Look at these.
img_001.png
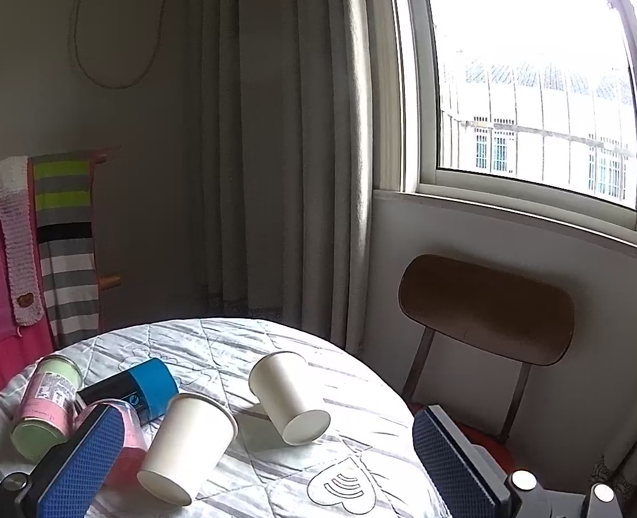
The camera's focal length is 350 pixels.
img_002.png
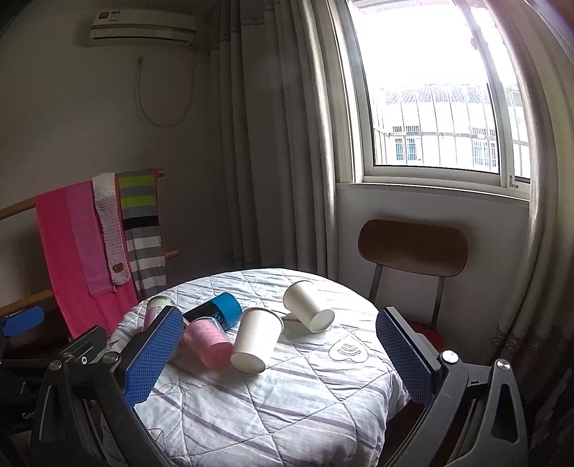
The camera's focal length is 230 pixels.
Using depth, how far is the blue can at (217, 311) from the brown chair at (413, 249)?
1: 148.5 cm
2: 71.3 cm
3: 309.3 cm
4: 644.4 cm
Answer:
2
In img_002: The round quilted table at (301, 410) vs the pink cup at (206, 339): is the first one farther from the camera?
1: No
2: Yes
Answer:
1
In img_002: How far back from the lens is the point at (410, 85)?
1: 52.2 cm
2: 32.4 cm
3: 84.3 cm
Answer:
3
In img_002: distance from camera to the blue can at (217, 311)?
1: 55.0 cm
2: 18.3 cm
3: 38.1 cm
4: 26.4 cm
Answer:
3
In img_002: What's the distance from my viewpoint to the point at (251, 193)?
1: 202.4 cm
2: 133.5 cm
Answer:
2
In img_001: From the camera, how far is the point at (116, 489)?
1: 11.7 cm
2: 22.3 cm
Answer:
2
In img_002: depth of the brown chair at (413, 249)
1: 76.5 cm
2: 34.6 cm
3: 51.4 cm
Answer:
1
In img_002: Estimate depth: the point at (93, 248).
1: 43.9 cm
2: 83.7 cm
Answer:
2
